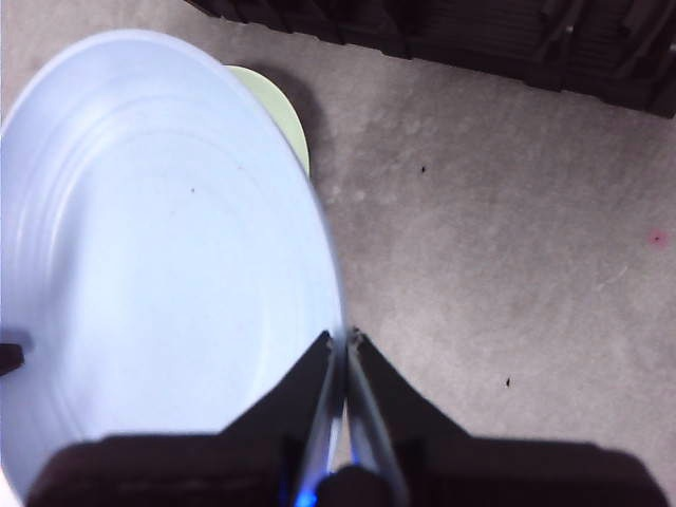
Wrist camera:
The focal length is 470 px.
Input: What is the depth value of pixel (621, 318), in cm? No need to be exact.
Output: 31 centimetres
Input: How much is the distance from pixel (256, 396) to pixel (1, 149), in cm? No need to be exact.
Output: 15 centimetres
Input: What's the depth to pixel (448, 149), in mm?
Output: 355 millimetres
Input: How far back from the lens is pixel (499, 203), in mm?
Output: 339 millimetres
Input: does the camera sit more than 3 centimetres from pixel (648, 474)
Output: yes
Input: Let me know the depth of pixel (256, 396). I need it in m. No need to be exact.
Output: 0.17 metres
